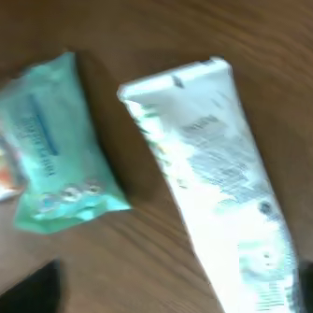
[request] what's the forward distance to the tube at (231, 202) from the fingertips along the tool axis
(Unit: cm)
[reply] ~9.5cm
